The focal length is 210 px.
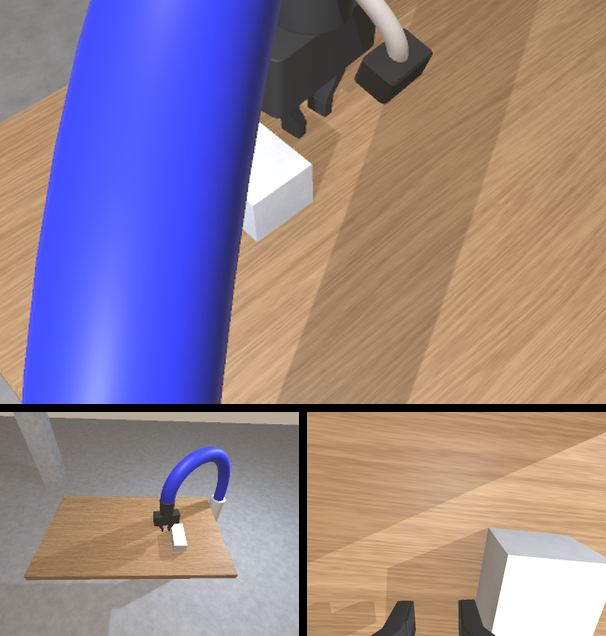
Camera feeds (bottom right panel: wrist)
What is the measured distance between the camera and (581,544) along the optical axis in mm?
135

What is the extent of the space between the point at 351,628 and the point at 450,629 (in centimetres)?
7.8

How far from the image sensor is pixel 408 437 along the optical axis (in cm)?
12.6

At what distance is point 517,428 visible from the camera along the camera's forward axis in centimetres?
12.9

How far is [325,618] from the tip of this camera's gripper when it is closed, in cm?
10.3

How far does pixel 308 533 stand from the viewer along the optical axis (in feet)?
0.455

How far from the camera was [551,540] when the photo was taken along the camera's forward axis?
0.135 meters

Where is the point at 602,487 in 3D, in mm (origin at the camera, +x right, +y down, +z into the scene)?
(101, -25, 143)

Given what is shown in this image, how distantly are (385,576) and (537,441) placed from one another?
140 millimetres

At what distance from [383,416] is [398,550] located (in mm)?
86

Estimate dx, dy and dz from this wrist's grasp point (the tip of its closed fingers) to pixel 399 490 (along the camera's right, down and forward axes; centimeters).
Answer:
(-2.6, -7.2, 2.2)

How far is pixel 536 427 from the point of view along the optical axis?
0.129 metres

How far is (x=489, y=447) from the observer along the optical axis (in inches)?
5.14

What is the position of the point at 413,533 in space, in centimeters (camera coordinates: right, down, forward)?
(-3.0, 0.6, 14.3)

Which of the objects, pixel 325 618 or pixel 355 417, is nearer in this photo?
pixel 355 417

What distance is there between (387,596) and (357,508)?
69mm

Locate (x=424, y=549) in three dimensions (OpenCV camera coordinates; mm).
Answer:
(-23, 18, 147)

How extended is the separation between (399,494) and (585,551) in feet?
0.391

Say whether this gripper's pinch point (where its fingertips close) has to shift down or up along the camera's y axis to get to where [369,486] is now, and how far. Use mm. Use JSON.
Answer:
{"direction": "up", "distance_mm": 74}

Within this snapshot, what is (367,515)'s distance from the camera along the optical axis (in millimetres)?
138

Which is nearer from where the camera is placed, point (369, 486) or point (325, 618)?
point (369, 486)

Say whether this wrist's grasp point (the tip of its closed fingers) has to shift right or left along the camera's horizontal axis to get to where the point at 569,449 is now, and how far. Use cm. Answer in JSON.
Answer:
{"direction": "right", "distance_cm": 8.5}

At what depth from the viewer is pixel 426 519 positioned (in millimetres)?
141

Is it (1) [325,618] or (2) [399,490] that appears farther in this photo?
(1) [325,618]

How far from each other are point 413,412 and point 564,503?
4.56 inches
